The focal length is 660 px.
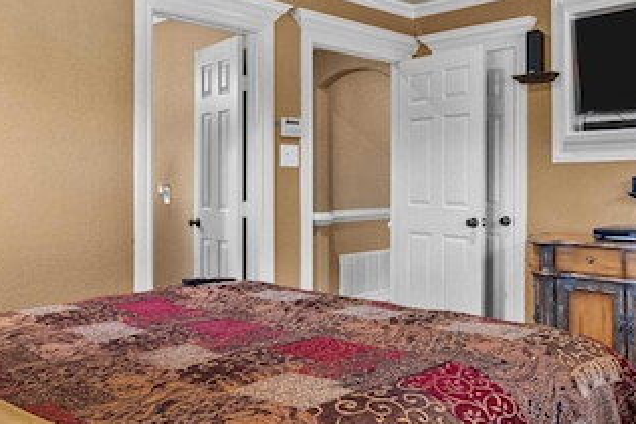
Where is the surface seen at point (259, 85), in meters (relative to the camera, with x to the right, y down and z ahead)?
(-0.33, -0.77, 4.12)

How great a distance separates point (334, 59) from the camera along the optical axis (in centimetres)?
552

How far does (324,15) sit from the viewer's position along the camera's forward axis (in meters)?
4.35

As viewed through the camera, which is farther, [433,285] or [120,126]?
[433,285]

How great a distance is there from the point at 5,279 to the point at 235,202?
4.60 feet

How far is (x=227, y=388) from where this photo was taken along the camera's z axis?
1.26m

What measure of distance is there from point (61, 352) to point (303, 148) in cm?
280

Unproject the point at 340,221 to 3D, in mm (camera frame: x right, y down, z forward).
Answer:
(211, 76, 5653)

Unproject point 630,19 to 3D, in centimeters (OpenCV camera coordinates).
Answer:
(180, -112, 351)

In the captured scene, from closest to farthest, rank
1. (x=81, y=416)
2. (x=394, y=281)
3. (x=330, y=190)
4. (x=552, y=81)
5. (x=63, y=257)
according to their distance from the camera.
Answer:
(x=81, y=416) < (x=63, y=257) < (x=552, y=81) < (x=394, y=281) < (x=330, y=190)

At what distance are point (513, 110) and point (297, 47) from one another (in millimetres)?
1477

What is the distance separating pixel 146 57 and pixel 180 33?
6.82ft

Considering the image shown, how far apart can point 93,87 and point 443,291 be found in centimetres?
248

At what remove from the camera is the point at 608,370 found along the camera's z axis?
144 cm

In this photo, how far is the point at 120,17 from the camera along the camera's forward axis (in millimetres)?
3523

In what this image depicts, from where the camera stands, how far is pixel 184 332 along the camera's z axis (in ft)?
5.88

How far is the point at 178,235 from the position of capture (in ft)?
18.4

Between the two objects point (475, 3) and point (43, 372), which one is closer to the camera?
point (43, 372)

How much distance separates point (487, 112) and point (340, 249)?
188cm

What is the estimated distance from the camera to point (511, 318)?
4216mm

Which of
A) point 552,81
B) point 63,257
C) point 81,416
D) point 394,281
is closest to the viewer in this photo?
point 81,416

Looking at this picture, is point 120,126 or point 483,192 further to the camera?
point 483,192

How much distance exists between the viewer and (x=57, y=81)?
11.0ft
